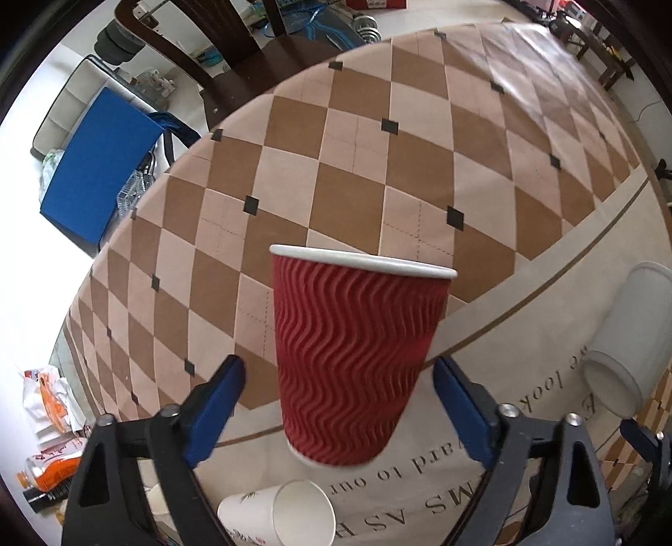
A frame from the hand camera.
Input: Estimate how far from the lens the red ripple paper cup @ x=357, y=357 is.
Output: 4.0 inches
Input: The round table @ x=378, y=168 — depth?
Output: 6.9 inches
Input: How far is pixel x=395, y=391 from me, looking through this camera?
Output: 4.4 inches
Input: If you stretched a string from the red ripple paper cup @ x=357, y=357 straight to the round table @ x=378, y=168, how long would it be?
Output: 5.4 inches
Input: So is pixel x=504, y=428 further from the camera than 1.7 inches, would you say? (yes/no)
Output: yes
